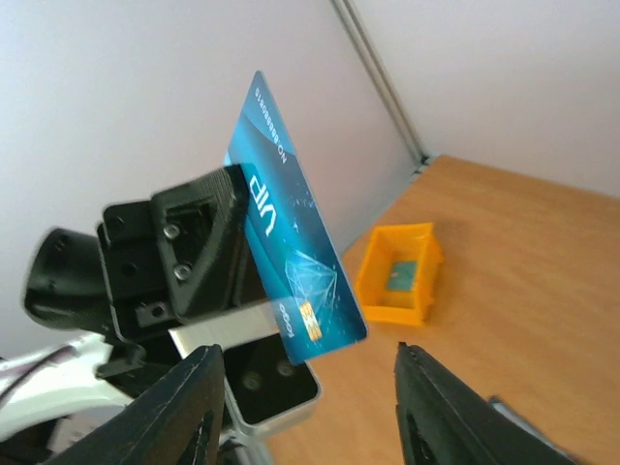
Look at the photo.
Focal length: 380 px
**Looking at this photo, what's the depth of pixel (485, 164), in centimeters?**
80.7 cm

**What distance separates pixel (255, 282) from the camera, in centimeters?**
18.1 cm

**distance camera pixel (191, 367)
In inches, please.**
3.1 in

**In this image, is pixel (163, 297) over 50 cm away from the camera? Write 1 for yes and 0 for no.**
0

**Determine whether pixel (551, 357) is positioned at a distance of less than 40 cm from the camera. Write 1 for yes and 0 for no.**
0

